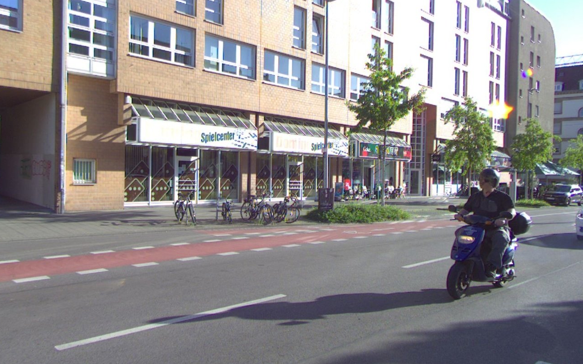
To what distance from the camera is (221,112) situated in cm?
2241

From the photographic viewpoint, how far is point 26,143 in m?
18.0

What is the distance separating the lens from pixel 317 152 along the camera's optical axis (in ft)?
85.9

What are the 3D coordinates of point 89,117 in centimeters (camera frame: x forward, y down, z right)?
(1710, -251, -808)

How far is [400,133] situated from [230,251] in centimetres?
2753

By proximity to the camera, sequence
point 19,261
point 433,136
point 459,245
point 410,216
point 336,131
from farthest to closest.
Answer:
point 433,136 > point 336,131 > point 410,216 > point 19,261 > point 459,245

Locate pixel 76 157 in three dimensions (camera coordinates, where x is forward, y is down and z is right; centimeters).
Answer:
(1690, -92, -851)

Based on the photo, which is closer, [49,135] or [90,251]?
[90,251]

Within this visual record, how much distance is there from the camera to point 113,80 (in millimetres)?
17551

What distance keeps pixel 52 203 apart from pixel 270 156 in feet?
40.7

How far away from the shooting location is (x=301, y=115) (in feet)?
84.3

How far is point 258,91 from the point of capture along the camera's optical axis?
2316cm

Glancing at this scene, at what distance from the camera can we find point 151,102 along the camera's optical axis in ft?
63.8

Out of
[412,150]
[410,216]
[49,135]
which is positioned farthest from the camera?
[412,150]

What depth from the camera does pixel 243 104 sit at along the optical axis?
73.4 ft

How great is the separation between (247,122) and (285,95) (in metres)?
2.98

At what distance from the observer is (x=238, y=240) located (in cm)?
1123

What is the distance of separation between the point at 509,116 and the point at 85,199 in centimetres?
4519

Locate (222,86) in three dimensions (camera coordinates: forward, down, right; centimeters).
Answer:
(2134, -443, -334)

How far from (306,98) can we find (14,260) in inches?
790

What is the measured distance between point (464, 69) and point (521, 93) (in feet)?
39.7

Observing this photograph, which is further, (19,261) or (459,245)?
(19,261)

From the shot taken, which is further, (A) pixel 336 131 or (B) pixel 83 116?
(A) pixel 336 131
